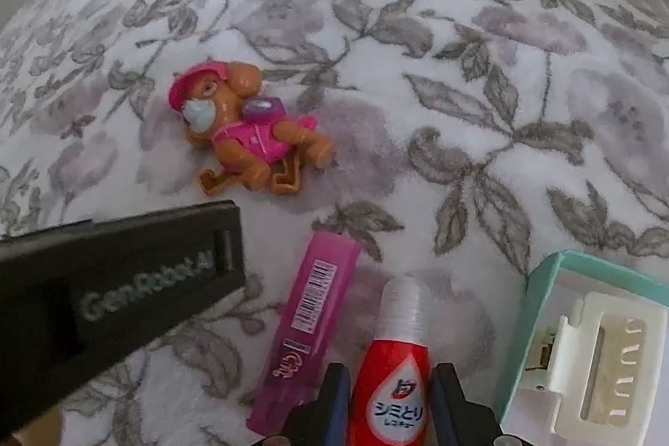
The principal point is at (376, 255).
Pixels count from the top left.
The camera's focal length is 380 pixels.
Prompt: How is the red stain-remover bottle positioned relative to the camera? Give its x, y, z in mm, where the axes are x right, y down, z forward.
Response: [1, 39, 109]

